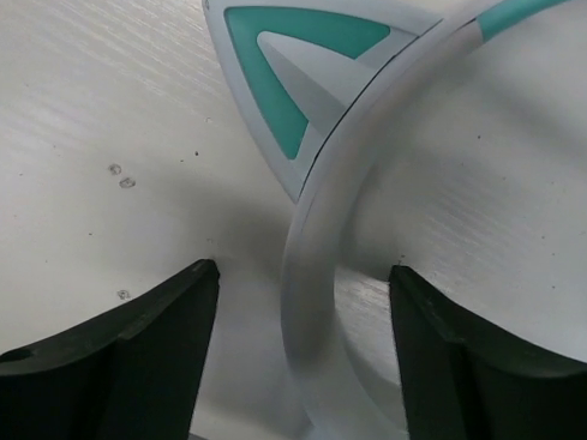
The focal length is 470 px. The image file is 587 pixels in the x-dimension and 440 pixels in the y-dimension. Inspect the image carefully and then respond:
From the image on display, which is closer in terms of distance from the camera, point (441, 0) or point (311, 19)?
point (311, 19)

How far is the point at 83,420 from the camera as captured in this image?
0.069 metres

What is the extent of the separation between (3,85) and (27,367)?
0.097 meters

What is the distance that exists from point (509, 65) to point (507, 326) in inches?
3.39

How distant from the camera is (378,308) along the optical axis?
15.6 cm

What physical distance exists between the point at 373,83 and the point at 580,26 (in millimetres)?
68

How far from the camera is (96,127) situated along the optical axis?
0.136 meters

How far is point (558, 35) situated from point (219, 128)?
97 millimetres

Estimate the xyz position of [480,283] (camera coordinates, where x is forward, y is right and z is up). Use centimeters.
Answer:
(15.1, 6.1, -2.1)

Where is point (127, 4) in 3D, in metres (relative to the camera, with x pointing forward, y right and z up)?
(0.124, -0.043, 0.056)

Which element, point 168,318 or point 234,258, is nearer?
point 168,318

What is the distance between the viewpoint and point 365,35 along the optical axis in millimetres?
98

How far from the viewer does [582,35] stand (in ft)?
0.404

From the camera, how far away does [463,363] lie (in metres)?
0.072

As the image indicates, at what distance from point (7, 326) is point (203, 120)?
0.325ft

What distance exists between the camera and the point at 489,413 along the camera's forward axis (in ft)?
0.194

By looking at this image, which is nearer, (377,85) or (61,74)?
(377,85)

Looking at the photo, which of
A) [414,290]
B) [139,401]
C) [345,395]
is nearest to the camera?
[139,401]

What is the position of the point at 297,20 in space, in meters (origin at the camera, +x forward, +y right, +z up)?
(0.099, 0.001, 0.042)

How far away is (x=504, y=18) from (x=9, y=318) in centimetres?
17.1

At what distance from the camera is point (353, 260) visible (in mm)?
149

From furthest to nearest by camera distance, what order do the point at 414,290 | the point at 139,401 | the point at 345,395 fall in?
the point at 345,395
the point at 414,290
the point at 139,401

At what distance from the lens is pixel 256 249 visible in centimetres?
14.9
